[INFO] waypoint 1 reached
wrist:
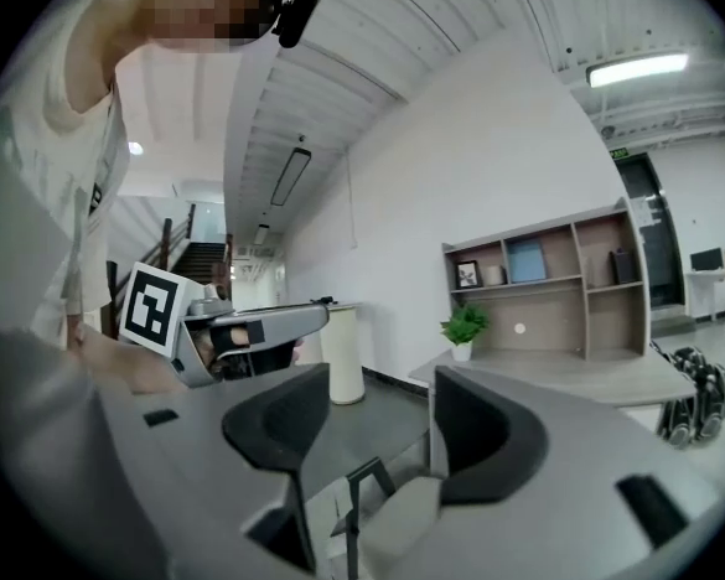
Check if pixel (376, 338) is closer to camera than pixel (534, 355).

no

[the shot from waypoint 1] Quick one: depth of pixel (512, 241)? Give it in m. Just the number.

0.70

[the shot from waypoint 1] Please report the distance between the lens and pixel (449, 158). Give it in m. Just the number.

0.96

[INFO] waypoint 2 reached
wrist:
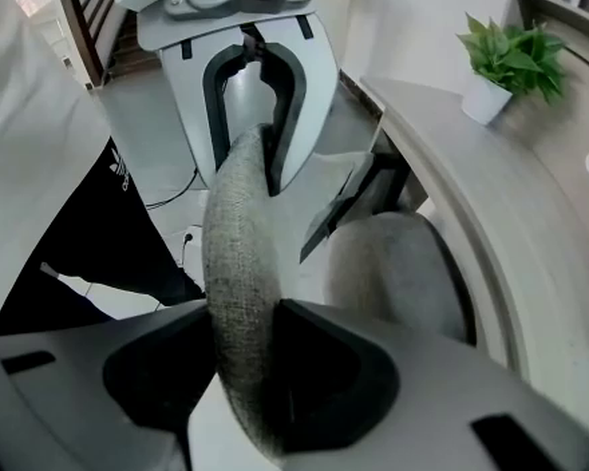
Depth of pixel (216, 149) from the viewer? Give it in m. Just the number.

0.10

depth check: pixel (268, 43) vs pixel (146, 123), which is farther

pixel (146, 123)

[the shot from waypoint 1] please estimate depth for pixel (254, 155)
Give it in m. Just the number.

1.85

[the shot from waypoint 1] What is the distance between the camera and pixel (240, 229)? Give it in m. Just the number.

3.88

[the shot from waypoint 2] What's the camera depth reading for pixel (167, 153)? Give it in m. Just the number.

0.99

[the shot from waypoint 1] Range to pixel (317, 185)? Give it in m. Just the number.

2.66

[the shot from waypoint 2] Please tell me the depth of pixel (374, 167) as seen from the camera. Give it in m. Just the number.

0.40

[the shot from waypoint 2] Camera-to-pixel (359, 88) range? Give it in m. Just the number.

1.15

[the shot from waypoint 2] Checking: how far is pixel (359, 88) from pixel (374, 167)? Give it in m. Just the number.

1.16

